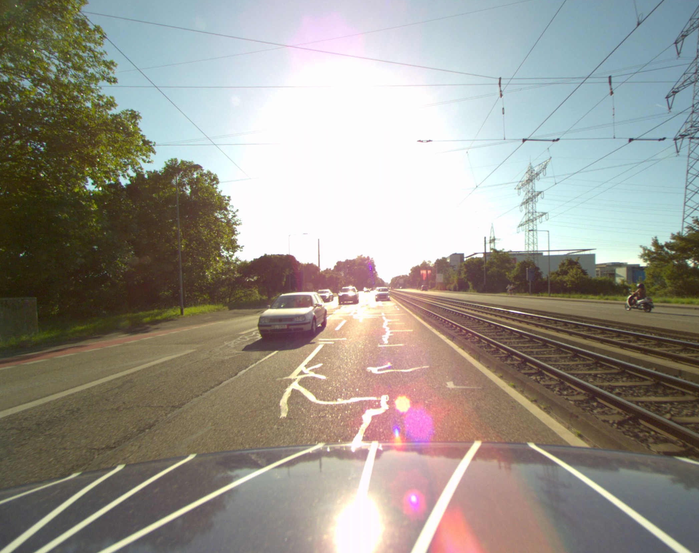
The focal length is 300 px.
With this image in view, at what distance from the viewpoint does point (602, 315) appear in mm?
13623

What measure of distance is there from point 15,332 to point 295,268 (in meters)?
26.2

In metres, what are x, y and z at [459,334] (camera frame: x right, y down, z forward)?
(3.98, 2.06, 10.45)

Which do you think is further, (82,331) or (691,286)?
(691,286)

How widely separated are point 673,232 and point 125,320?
50064 mm

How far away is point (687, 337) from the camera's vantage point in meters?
7.48

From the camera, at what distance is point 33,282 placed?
1748 centimetres

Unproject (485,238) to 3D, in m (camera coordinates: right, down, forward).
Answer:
(28.22, -7.63, 60.62)

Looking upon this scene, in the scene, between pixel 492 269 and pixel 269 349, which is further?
pixel 492 269

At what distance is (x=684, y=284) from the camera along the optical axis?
2491 centimetres

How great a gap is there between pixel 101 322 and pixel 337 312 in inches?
468

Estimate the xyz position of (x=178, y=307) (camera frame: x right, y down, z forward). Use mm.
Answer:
(-12193, 2254, 23040)

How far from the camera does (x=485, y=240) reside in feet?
199

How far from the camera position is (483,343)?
325 inches

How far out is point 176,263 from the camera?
22.5 metres

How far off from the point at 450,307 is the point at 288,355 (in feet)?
52.1

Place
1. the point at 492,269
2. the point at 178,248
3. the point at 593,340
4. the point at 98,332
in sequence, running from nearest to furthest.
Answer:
the point at 593,340 < the point at 98,332 < the point at 178,248 < the point at 492,269

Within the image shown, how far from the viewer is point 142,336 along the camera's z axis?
1322 centimetres

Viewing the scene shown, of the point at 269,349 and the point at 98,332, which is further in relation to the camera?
the point at 98,332

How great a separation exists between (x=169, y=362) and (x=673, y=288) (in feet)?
128

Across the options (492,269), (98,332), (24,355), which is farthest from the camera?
(492,269)

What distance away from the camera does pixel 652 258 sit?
30.3m

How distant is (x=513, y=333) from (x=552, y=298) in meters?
26.3
